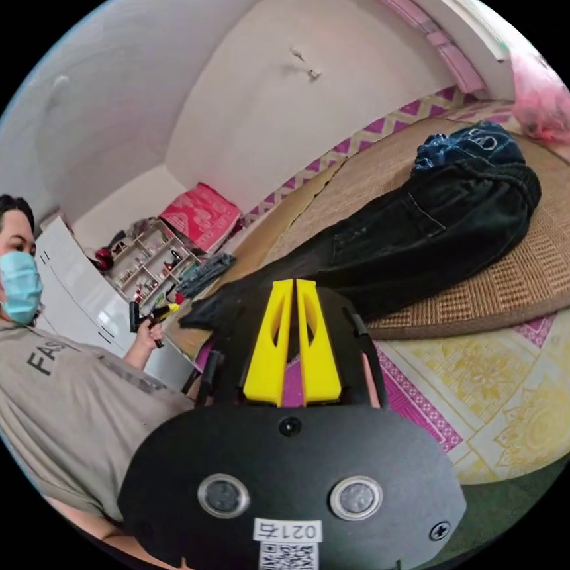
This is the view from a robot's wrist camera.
Query: What's the distance to the spot at pixel (163, 218) from the camera position?
Result: 2.64 metres
Query: The spot at pixel (221, 218) vs the spot at pixel (149, 293), which is nearer the lens?
Result: the spot at pixel (149, 293)
Query: Tell me how far it is between the spot at pixel (163, 218) and the spot at pixel (221, 218).
Result: 1.02 metres
Query: what is distance between the spot at pixel (151, 299) and the spot at pixel (143, 214)
Result: 1.63 metres
Query: Relative to the camera, is the spot at pixel (274, 154) nearer than the spot at pixel (267, 126)? Write 1 for yes and 0 for no.
Result: 0
Query: So how far away from us is the spot at pixel (151, 299) in this picture?
Result: 2.55 metres
Query: Give me the depth of the spot at pixel (143, 214).
Result: 2.76 metres
